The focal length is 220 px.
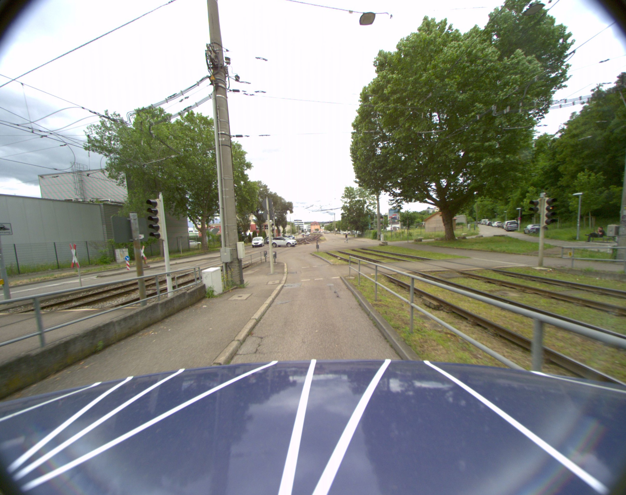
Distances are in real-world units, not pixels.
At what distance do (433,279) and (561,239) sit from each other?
2109 cm

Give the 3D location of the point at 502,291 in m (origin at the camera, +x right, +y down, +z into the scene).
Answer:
(6.40, 1.40, 7.48)

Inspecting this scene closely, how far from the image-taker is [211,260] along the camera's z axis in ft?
76.1

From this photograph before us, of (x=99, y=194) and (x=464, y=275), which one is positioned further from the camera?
(x=99, y=194)

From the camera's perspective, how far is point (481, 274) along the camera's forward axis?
968 cm

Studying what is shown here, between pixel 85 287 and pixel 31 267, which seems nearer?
pixel 85 287

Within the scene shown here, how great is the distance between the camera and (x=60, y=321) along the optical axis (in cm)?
733

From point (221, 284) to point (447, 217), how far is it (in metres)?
26.3

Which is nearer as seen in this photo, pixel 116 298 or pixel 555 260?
pixel 116 298

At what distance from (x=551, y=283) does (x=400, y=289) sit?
506cm

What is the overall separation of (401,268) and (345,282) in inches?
178

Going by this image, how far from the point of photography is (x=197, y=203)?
34.1 meters

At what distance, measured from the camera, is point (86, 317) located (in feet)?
25.1

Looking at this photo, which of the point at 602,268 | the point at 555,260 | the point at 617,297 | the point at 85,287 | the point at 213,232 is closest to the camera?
the point at 617,297

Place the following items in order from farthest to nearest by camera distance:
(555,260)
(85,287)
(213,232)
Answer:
(213,232) > (85,287) > (555,260)

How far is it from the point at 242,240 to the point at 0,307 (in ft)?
167

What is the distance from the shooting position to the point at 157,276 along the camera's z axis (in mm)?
14804

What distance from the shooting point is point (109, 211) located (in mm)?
27792

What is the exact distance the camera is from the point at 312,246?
34388 millimetres

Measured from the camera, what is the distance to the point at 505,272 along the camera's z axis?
9.69 meters

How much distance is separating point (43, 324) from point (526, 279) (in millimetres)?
17137

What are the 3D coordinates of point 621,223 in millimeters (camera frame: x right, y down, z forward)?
(12570, -1077, 8997)

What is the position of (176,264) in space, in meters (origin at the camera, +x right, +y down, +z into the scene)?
(-12.98, 1.40, 20.73)
